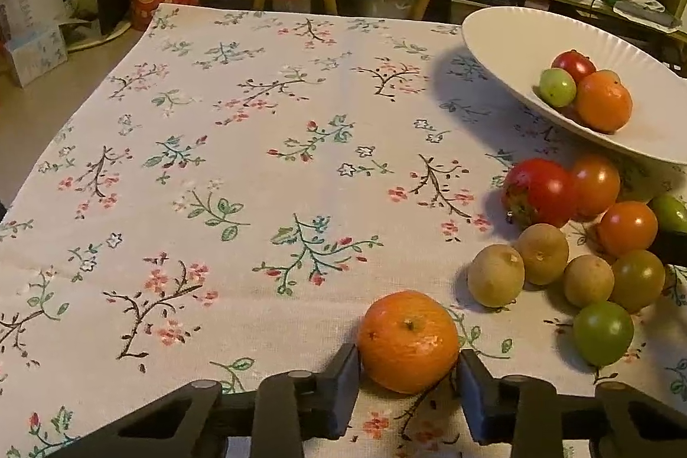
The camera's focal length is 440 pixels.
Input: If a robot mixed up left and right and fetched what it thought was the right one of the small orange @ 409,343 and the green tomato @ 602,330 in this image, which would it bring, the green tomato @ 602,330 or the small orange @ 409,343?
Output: the small orange
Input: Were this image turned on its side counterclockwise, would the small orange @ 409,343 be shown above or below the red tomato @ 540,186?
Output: below
